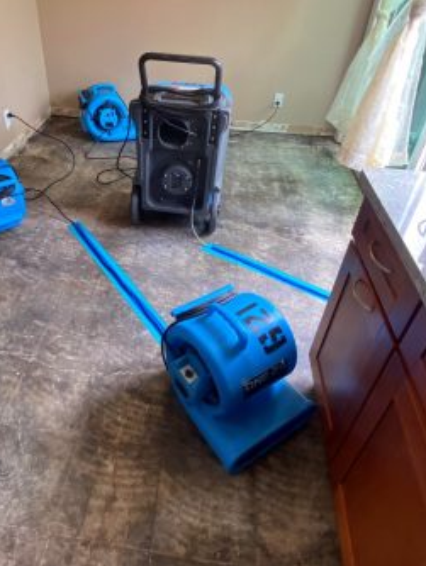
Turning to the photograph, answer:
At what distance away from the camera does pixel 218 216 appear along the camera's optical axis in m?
2.49

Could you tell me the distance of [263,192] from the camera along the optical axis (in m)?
2.84

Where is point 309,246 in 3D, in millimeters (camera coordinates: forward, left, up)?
(2433, -510, 219)

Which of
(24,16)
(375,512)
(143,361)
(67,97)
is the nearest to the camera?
(375,512)

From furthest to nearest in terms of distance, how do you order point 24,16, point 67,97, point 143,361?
point 67,97, point 24,16, point 143,361

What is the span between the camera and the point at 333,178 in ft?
10.0

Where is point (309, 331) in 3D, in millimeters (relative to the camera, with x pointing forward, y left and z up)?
(1943, -396, -188)

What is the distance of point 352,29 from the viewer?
3115mm

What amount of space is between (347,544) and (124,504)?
2.00 feet

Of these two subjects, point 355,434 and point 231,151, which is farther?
point 231,151

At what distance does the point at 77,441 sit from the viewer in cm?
146

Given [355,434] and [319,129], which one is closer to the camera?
[355,434]

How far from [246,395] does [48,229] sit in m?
1.52

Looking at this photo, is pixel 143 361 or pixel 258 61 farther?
pixel 258 61

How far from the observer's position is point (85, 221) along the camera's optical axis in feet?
7.89

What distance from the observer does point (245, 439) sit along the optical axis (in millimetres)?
1433

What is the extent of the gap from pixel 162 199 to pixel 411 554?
1853 millimetres

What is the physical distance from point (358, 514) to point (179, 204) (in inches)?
64.6

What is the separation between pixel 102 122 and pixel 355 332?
2.60 meters

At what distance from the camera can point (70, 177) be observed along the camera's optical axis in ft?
9.09

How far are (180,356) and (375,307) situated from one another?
650mm

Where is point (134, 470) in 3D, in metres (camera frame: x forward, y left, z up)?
(1.41, 0.26, -0.58)

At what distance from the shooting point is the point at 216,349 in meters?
1.32
